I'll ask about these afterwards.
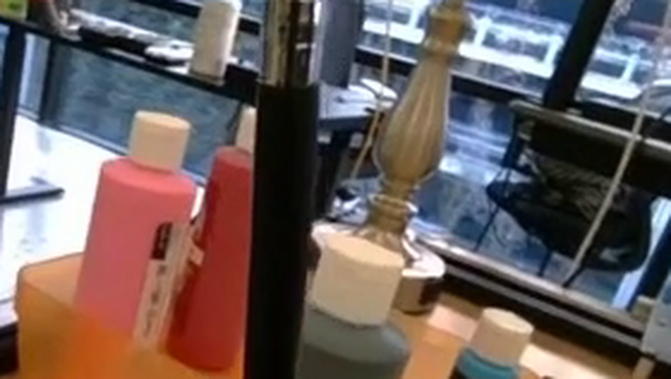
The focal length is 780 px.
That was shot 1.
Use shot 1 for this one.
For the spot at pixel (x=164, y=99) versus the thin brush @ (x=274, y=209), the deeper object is the spot at pixel (x=164, y=99).
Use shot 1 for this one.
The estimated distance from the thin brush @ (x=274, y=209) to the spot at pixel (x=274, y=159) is 0.5 cm.
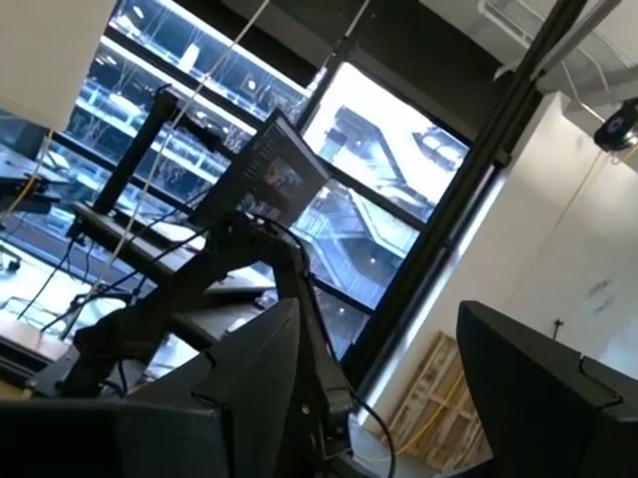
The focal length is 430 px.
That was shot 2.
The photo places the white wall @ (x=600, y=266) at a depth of 319.9 cm.
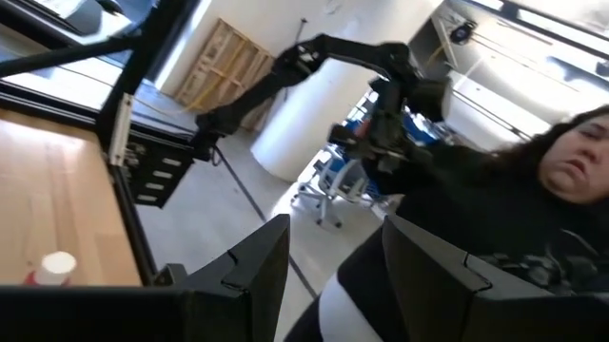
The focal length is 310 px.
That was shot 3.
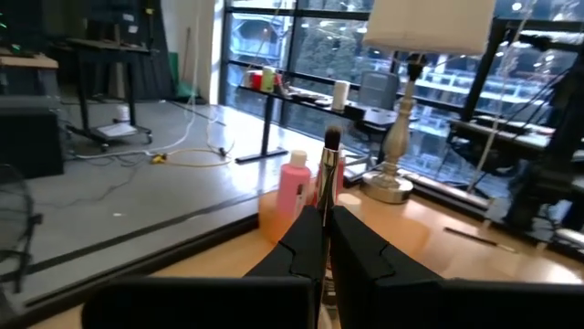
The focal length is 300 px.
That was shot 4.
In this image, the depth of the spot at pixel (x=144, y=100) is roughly 463.7 cm.
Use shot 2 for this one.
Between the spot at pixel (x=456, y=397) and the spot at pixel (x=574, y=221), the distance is 170.3 cm.
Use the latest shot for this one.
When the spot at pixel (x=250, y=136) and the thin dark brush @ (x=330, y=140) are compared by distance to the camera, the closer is the thin dark brush @ (x=330, y=140).
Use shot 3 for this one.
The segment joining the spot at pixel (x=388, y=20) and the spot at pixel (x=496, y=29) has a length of 185.2 cm.
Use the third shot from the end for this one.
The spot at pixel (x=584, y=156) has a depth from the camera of 327.3 cm.
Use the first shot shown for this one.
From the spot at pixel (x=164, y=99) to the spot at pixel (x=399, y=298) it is 346.5 cm.
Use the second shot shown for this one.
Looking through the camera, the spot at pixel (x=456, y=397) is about 350.0 cm away.
